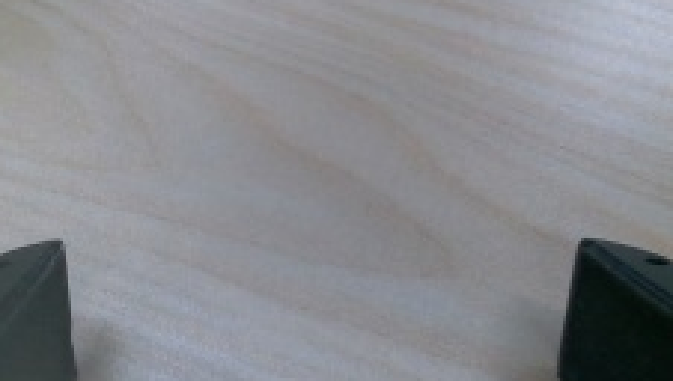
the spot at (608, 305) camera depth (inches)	3.2
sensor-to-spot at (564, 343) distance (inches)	4.0
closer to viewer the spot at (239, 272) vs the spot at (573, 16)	spot at (239, 272)
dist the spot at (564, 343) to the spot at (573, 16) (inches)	3.2
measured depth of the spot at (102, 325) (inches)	4.0
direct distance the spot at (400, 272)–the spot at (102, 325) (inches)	2.0
